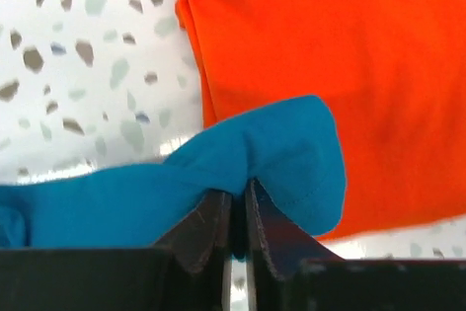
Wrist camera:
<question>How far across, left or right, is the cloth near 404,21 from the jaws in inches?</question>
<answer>4.0 inches to the right.</answer>
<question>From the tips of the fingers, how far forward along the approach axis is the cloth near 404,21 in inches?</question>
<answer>5.0 inches.</answer>
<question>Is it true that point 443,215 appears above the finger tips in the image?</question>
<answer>No.</answer>
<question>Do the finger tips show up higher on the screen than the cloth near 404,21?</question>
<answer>No.</answer>
